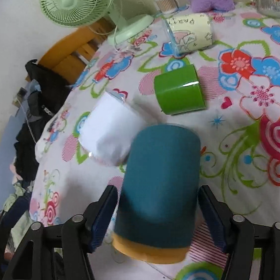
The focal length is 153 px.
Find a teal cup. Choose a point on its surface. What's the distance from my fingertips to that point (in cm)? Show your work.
Where the fingertips would meet: pixel (158, 191), depth: about 12.9 cm
Teal cup: pixel (158, 190), depth: about 9.6 cm
Forward = object depth - fingertip depth = 9.6 - 12.9 = -3.3 cm
Right of the fingertips: about 0.0 cm
Down from the fingertips: about -1.0 cm
Total distance = sqrt(forward^2 + right^2 + down^2) = sqrt((-3.3)^2 + 0.0^2 + (-1.0)^2) = 3.4 cm
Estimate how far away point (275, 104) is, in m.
0.131
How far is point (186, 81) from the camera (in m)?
0.140
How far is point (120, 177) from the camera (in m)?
0.187
